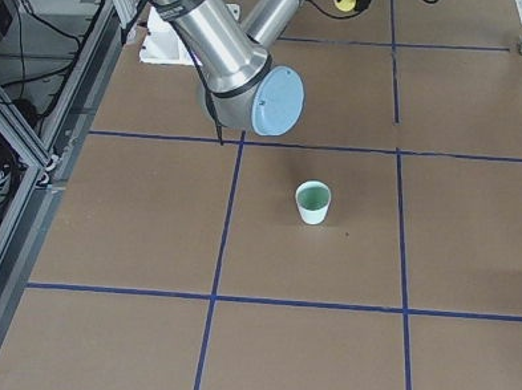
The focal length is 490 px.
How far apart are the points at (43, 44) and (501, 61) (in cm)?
221.8
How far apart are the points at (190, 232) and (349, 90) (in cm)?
57.6
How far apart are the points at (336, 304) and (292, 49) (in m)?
0.771
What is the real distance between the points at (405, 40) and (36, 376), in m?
1.249
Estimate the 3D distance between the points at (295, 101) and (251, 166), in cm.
40.4
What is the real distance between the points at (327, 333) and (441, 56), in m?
0.878
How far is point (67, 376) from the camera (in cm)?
93.7
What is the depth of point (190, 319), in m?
0.998
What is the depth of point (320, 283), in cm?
103.8
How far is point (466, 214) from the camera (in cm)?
113.4
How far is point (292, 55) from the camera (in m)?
1.443
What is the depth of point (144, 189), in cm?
117.2
